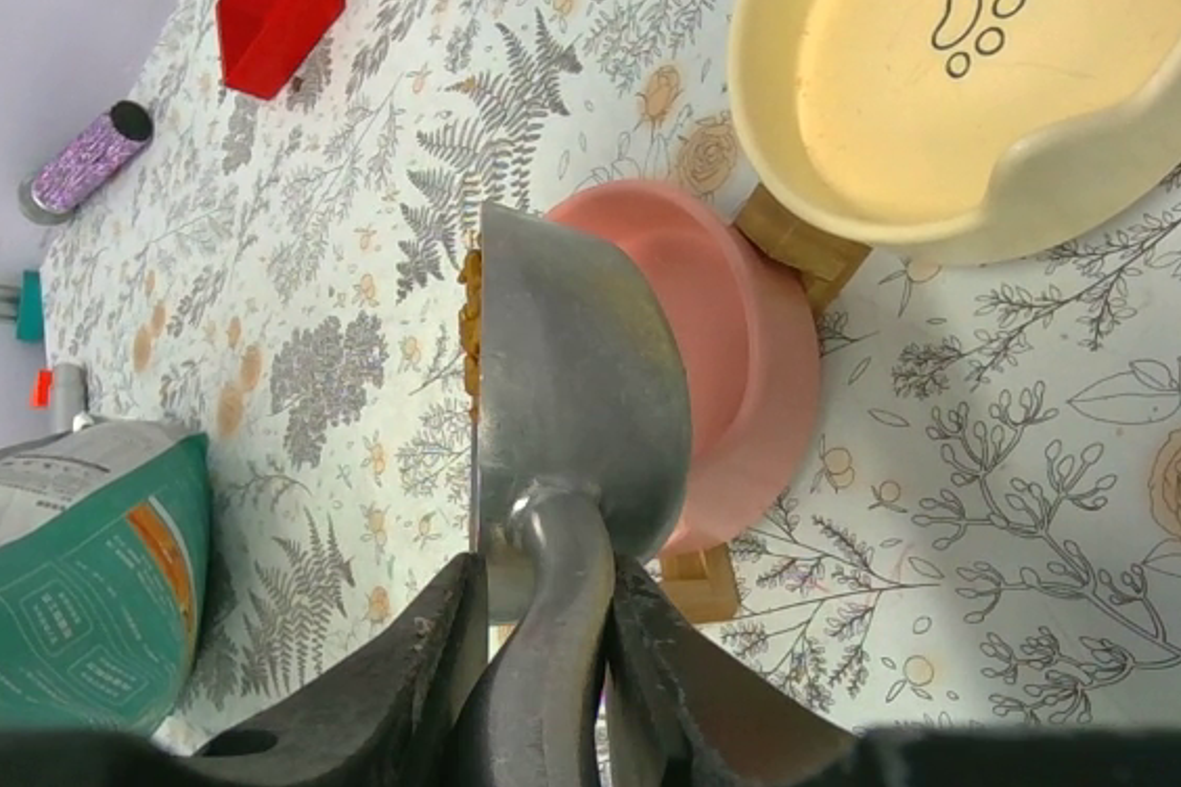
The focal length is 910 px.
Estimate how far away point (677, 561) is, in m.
0.313
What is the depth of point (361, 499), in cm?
49.7
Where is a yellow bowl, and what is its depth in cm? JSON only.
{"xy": [981, 91], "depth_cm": 24.1}
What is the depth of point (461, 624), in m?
0.118
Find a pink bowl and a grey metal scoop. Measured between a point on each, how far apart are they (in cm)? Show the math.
Pink bowl: at (752, 289), depth ≈ 25.9 cm
Grey metal scoop: at (581, 446), depth ≈ 15.1 cm
Offset in the image plane ≈ 7.1 cm
Depth offset = 25.9 - 15.1 = 10.8 cm
Total distance = √(offset in the image plane² + depth offset²) = √(7.1² + 10.8²) = 12.9 cm
